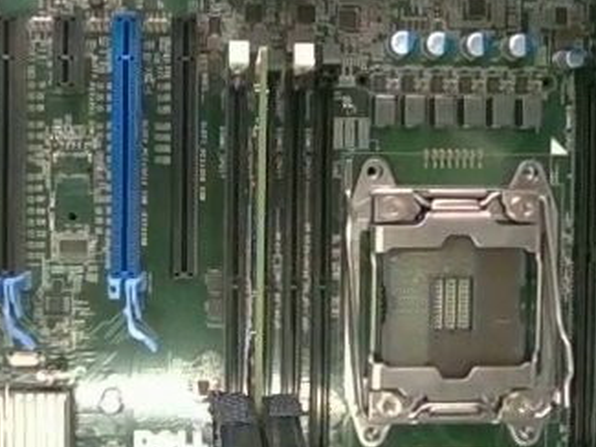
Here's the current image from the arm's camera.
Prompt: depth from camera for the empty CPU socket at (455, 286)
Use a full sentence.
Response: In this image, the depth of the empty CPU socket at (455, 286) is roughly 0.267 m.

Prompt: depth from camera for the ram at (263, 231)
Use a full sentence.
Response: In this image, the depth of the ram at (263, 231) is roughly 0.255 m.

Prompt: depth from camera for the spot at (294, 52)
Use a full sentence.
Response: In this image, the depth of the spot at (294, 52) is roughly 0.238 m.

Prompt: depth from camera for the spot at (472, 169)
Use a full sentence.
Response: In this image, the depth of the spot at (472, 169) is roughly 0.266 m.

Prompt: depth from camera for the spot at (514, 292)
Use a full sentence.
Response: In this image, the depth of the spot at (514, 292) is roughly 0.270 m.

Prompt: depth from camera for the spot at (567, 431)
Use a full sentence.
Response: In this image, the depth of the spot at (567, 431) is roughly 0.281 m.

